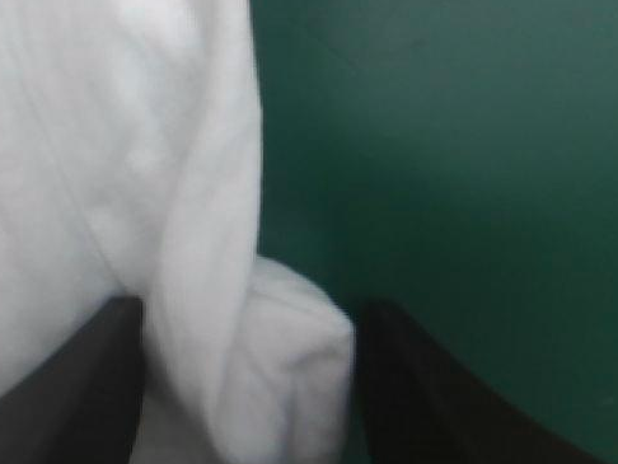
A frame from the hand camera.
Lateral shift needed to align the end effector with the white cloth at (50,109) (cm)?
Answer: Looks like 3.5 cm left.
